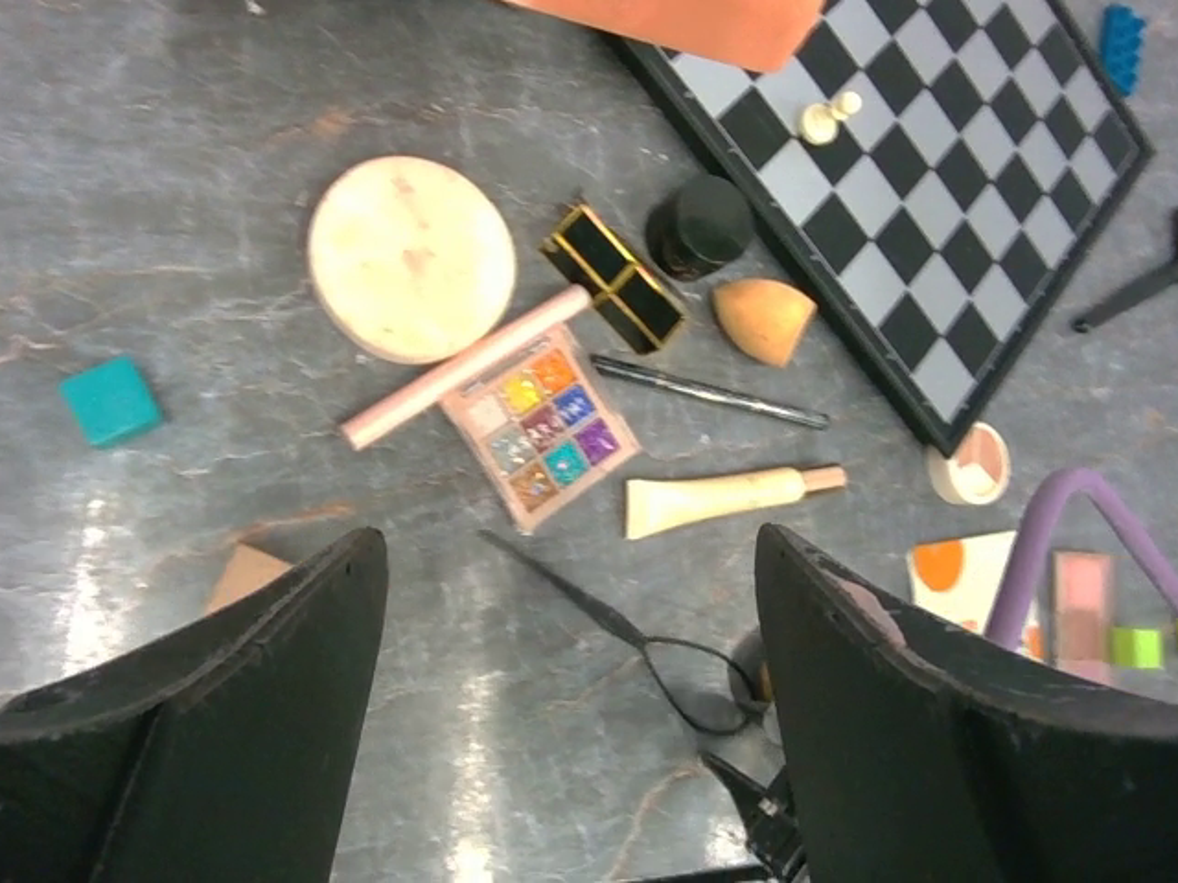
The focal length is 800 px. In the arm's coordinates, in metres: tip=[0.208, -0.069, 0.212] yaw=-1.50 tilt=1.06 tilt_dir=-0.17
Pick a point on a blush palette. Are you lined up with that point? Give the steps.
Blush palette: at (545, 433)
Going straight down, the gripper lands at: (382, 546)
Offset right in the image: about 0.072 m
Offset up in the image: about 0.051 m
Image right, in the arm's axes = (cos(yaw), sin(yaw)) = (cos(-1.50), sin(-1.50)) = (0.071, -0.997)
Image up, in the arm's axes = (-sin(yaw), cos(yaw)) = (0.997, 0.071)
Move = offset right * image right + offset up * image up = 0.072 * (0.071, -0.997) + 0.051 * (0.997, 0.071) = (0.056, -0.068) m
New position = tip + move = (0.208, -0.069) + (0.056, -0.068) = (0.264, -0.137) m
Length of the move = sqrt(0.056^2 + (-0.068)^2) = 0.088 m
Lined up (within 0.02 m)? 0.088 >= 0.02, so no
